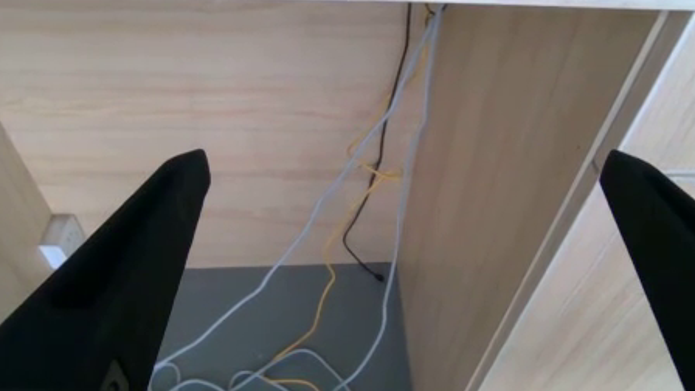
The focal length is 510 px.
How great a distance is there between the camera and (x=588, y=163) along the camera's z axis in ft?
1.272

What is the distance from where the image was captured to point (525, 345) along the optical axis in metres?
0.562

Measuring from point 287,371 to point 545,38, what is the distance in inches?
33.45

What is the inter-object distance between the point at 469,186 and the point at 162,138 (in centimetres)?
56.0

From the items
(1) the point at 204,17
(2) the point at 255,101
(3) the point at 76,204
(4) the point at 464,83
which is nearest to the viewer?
(4) the point at 464,83

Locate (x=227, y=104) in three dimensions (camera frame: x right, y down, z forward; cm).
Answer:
(-20.2, -15.1, 87.3)

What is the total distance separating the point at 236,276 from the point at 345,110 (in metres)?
0.508

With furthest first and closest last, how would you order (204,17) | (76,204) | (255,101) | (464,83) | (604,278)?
(76,204) > (255,101) > (204,17) > (464,83) > (604,278)

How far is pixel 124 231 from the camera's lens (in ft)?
0.319

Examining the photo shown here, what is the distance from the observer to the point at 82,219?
1074 millimetres

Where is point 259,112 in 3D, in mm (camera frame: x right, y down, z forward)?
(-150, -140, 888)

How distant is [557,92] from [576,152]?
5.8cm

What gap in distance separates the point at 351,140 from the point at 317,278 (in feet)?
1.270

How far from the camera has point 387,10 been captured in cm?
75.1

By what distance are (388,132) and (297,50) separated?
0.726ft

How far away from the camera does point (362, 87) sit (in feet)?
2.789

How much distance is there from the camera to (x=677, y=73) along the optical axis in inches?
12.29

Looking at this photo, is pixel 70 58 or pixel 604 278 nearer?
pixel 604 278

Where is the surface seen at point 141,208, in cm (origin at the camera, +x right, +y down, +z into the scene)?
(-4.0, 0.3, 10.3)

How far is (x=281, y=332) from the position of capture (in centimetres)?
110.5

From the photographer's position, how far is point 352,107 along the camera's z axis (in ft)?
2.886

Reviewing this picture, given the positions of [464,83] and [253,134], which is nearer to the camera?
[464,83]

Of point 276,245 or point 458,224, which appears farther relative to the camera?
point 276,245
